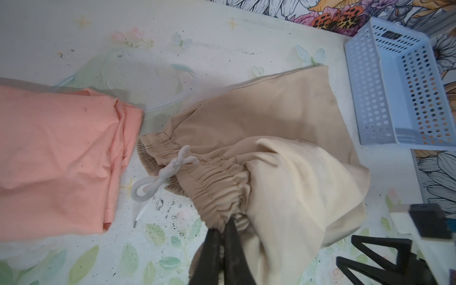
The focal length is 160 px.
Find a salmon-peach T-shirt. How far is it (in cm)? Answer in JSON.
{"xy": [54, 160], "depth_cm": 25.0}
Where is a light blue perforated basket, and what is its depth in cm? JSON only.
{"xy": [370, 86], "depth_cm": 43.0}
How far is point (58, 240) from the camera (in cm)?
25.0
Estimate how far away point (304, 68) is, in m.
0.45
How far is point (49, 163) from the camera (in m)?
0.25
